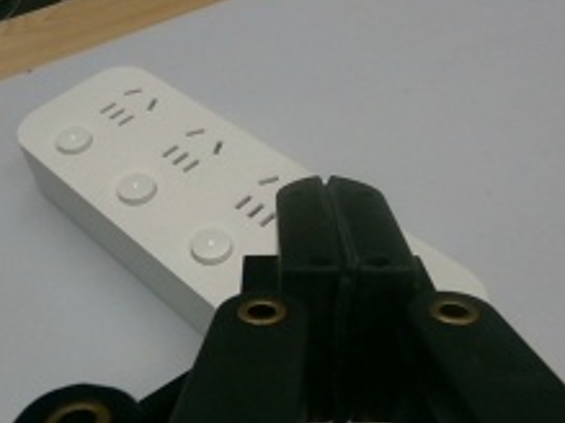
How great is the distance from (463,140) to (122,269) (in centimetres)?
17.2

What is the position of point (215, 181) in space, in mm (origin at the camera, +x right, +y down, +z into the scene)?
(-26, -11, 222)

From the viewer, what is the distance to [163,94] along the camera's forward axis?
25.8cm

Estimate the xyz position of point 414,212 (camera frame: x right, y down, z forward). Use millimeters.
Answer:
(58, 1, 248)

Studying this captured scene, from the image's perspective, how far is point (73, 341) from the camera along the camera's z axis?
0.698 feet

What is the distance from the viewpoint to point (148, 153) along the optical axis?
23.3 cm

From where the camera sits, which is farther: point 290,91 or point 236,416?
point 290,91

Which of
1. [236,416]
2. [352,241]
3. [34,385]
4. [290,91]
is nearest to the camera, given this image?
[236,416]

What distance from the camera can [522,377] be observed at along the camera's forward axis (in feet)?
0.209

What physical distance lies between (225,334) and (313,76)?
260 millimetres

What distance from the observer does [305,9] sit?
14.14 inches

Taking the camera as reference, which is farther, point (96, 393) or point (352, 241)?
point (352, 241)

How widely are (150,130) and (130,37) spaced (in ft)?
0.433

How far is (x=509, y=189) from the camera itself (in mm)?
255

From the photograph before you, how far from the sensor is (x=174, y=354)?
0.681ft

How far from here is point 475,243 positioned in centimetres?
23.5

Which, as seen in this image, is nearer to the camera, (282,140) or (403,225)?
(403,225)

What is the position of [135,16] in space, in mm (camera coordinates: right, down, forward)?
(-100, -132, 390)

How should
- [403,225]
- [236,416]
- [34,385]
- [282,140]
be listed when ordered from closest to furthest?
[236,416] < [34,385] < [403,225] < [282,140]

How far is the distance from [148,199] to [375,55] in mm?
172

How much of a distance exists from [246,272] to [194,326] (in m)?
0.120

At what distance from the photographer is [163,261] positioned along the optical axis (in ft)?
0.647

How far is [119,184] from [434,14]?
0.232 metres
